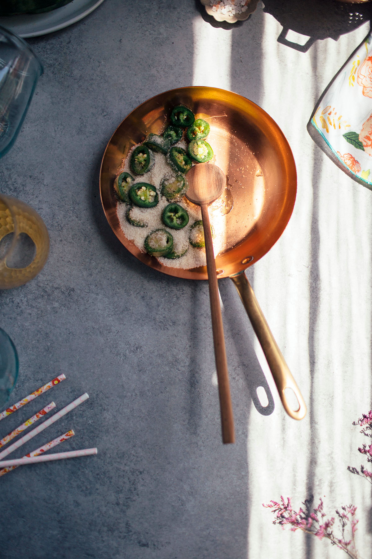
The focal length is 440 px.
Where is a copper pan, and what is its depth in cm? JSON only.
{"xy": [245, 187], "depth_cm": 48.0}
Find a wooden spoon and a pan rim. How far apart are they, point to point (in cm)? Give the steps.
Wooden spoon: pixel (203, 197), depth ≈ 45.4 cm
Pan rim: pixel (233, 250), depth ≈ 47.2 cm
Offset in the image plane ≈ 6.3 cm
Depth offset = 47.2 - 45.4 = 1.8 cm
Total distance = √(offset in the image plane² + depth offset²) = √(6.3² + 1.8²) = 6.6 cm
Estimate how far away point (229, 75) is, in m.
0.508
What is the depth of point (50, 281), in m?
0.480
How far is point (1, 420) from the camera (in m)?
0.461
